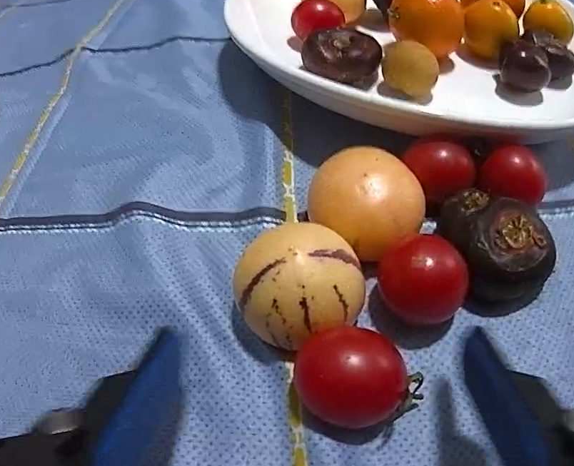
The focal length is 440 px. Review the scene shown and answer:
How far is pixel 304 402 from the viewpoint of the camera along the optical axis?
115 millimetres

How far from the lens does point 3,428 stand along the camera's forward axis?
4.81 inches

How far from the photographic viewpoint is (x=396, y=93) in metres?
0.21

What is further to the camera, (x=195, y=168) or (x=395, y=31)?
(x=395, y=31)

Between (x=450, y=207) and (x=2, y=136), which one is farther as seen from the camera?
(x=2, y=136)

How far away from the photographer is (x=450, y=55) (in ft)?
0.79

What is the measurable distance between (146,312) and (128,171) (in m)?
0.08

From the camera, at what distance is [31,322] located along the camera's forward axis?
0.495ft

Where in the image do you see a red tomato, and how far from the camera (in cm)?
[352, 387], 10.9 cm

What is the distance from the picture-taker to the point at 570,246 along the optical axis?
15.8 cm

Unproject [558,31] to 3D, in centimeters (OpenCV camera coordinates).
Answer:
(17.7, -13.3, 22.6)

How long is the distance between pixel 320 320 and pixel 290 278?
1.5 cm

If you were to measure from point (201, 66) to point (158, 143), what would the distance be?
0.08m

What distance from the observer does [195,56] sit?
266 millimetres

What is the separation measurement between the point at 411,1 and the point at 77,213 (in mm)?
202

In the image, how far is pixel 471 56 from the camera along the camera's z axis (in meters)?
0.24

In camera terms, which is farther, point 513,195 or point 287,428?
point 513,195

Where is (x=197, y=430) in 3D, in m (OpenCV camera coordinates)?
(-0.028, 0.061, 0.125)
